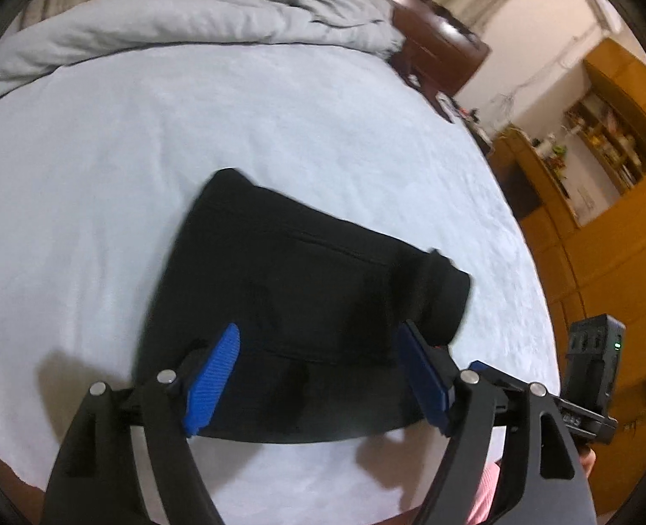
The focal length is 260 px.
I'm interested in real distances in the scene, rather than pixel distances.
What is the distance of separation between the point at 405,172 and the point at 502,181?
2.194 metres

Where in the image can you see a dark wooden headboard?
(439, 45)

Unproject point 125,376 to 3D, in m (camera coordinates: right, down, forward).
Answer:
(-0.131, 0.076, 0.126)

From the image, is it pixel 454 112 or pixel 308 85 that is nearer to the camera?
pixel 308 85

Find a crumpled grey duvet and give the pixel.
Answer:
(189, 20)

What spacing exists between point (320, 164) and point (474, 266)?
0.338m

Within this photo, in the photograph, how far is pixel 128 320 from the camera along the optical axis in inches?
5.69

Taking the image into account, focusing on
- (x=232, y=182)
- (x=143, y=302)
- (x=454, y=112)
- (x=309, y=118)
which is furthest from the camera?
(x=454, y=112)

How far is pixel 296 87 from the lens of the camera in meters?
0.447

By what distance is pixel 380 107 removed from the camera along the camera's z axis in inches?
24.53

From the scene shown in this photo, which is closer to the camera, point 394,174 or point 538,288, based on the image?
point 394,174

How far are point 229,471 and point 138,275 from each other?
0.516ft

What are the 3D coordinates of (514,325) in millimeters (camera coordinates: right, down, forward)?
(405, 131, 435)

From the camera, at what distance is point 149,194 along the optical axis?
195mm

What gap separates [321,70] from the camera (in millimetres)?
568

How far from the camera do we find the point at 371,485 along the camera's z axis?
0.556 feet

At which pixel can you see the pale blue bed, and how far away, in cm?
(231, 122), 29.8 cm

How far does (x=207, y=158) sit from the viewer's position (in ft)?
0.819

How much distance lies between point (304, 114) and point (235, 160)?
0.203 meters

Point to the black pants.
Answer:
[299, 303]

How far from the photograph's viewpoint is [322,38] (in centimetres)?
67.3
